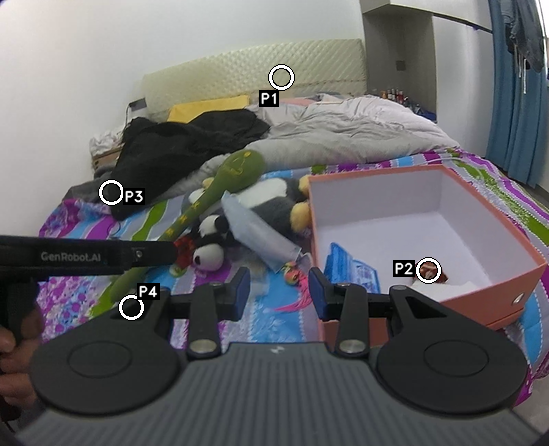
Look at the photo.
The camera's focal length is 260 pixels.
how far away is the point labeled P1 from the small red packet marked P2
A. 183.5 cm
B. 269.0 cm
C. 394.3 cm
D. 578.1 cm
A. 183.5 cm
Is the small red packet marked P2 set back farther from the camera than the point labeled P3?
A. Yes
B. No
B. No
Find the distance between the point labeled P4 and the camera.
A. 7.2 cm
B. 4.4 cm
A. 7.2 cm
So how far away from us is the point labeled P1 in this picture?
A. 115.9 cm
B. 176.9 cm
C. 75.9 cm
B. 176.9 cm
